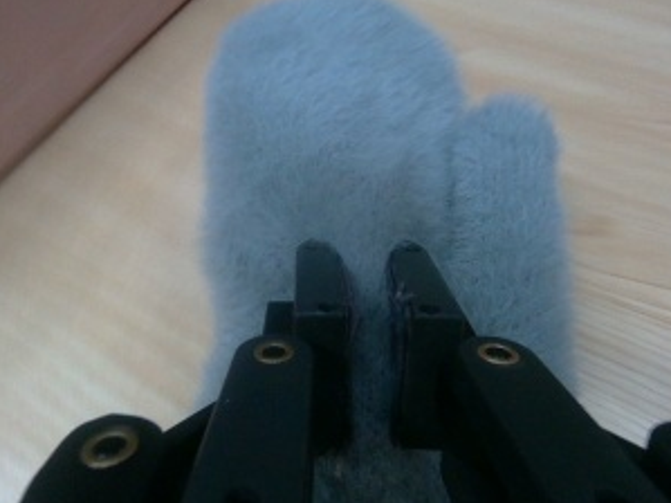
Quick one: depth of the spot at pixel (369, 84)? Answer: 12.1 cm
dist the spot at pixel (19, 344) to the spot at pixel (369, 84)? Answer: 13.2 cm
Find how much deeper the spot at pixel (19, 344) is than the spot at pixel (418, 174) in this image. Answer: 3.7 cm
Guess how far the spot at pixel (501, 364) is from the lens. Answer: 7.1 cm
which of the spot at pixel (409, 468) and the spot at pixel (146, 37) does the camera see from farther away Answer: The spot at pixel (146, 37)
